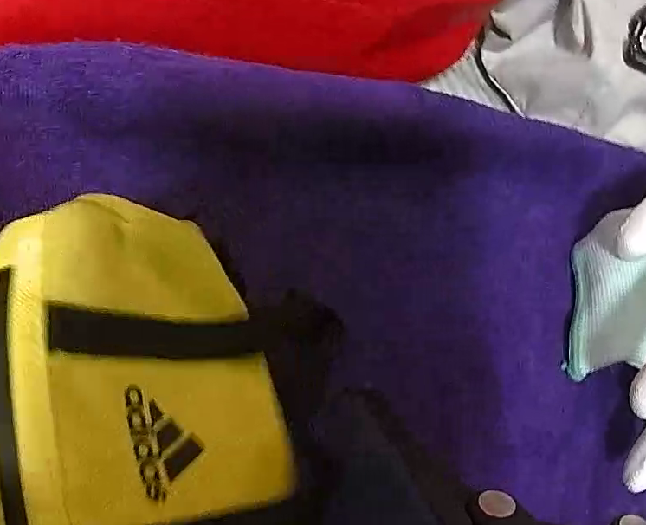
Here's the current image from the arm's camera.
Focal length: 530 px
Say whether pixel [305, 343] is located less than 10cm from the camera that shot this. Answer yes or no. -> No.
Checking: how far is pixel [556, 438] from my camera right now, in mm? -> 185mm, roughly.
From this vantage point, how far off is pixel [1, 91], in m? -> Roughly 0.123m.
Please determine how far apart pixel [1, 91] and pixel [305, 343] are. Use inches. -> 4.4in or so.
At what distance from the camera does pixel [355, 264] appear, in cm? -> Pixel [355, 264] sits about 17.8cm away.
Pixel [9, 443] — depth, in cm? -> I'd estimate 7.8cm.
